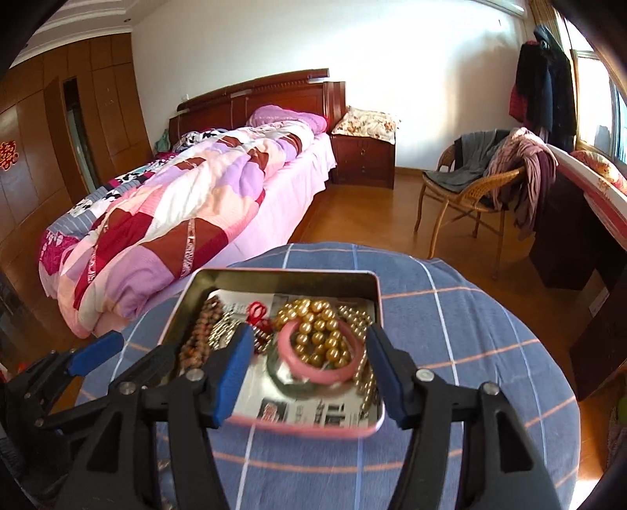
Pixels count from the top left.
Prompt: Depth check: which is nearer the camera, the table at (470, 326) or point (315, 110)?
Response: the table at (470, 326)

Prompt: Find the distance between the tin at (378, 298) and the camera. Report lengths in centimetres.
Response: 20.4 cm

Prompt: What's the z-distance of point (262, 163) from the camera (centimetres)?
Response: 92.0 cm

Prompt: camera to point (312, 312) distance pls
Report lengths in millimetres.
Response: 221 mm

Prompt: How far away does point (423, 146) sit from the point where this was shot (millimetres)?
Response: 1850 mm

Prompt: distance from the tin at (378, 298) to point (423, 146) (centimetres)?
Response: 227.0 cm

